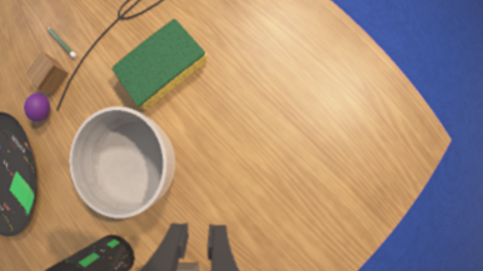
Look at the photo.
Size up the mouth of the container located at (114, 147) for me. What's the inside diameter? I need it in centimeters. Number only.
10
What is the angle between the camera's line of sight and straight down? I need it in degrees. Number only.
6
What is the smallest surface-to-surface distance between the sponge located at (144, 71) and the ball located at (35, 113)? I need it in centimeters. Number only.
11
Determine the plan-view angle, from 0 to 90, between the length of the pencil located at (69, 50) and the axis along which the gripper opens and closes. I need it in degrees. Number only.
39
